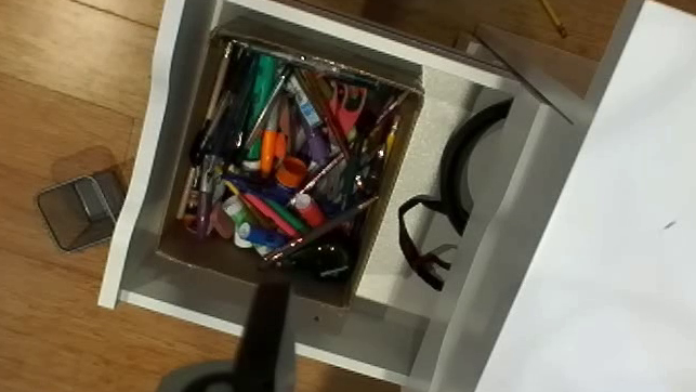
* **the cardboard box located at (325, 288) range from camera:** 0.817 meters.
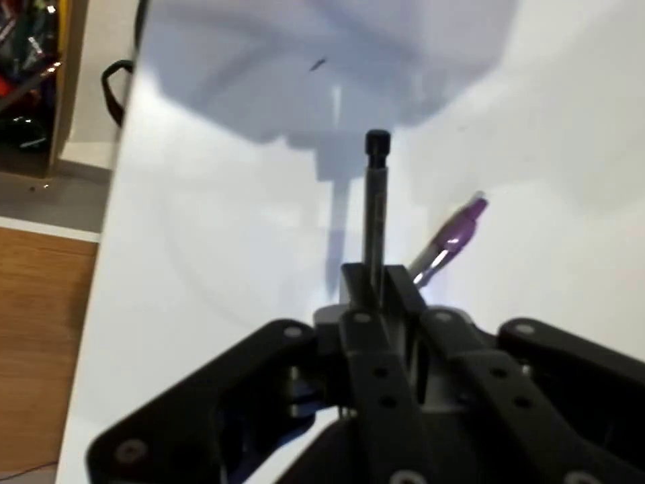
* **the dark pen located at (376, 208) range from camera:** 0.163 meters.
